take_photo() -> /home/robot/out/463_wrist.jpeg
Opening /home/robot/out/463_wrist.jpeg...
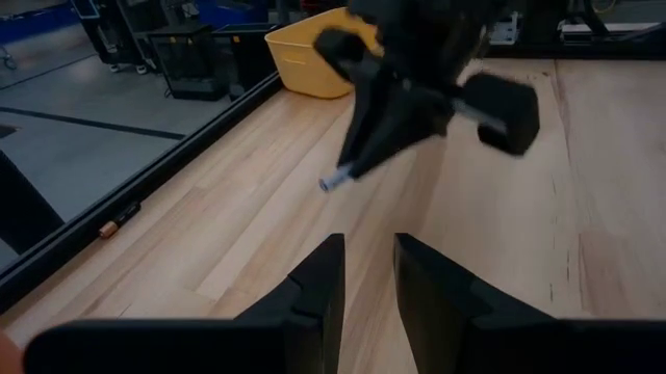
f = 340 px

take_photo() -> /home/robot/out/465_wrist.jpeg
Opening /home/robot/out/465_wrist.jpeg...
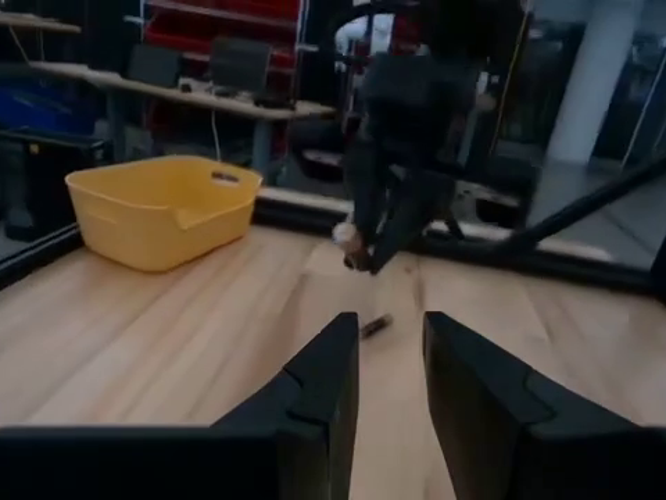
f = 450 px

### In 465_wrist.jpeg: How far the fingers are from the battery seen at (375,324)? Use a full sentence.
The straight-line distance between the gripper tips and the battery seen at (375,324) is 0.338 metres.

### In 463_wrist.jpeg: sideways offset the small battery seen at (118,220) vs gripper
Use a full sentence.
I need to move sideways to line up with the small battery seen at (118,220), and the move is 0.214 metres left.

